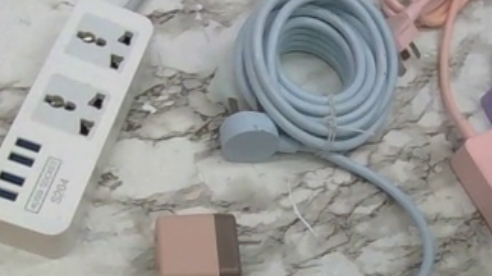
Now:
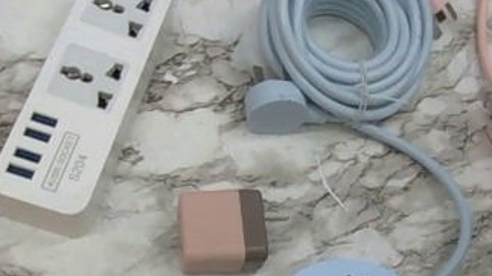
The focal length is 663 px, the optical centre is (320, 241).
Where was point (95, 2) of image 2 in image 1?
[78, 35]
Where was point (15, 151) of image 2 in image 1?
[0, 174]
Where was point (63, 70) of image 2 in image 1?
[47, 99]
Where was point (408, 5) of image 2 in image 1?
[375, 43]
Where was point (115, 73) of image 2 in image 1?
[96, 103]
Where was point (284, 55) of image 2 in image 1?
[257, 88]
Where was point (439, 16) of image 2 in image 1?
[403, 54]
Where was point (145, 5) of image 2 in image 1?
[126, 39]
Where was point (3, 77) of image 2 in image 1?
out of view
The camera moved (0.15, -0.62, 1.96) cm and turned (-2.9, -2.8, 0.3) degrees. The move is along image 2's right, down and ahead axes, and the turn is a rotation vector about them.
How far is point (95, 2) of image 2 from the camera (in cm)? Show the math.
In image 1: (78, 35)
Lens distortion: small
Without the rotation = (78, 35) rotated by (2.9, 2.8, -0.3) degrees = (109, 3)
Shift in x = 109 - 95 = 14 px
Pixels from centre = 109 - 320 = -211 px
Depth = (focal length * move right - pixels from centre * move ahead) / shift = (663 * 0.15 - (-211) * 1.96) / 14 = (99.45 - (-413.56)) / 14 = 513.01 / 14 = 36.6 cm
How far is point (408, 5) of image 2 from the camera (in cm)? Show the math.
In image 1: (375, 43)
Lens distortion: small
Without the rotation = (375, 43) rotated by (2.9, 2.8, -0.3) degrees = (408, 4)
Shift in y = 4 - 5 = -1 px, too small to triangulate
Estimated depth ≈ 41.2 cm
